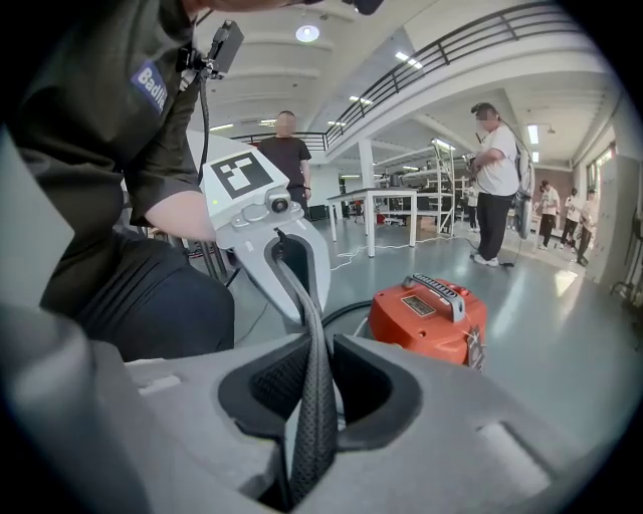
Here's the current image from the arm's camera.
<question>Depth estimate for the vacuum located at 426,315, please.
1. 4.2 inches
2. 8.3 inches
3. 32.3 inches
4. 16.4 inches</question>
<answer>2</answer>
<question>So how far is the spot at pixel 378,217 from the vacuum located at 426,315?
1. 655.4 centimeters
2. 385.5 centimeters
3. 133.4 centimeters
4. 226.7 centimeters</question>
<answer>2</answer>
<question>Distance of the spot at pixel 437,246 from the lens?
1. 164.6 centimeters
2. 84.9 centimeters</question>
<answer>1</answer>
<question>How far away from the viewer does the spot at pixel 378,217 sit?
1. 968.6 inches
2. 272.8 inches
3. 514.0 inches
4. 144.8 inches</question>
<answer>4</answer>
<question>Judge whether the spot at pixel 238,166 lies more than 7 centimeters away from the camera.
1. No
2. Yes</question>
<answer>2</answer>
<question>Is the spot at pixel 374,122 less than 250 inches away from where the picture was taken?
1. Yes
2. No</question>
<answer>1</answer>
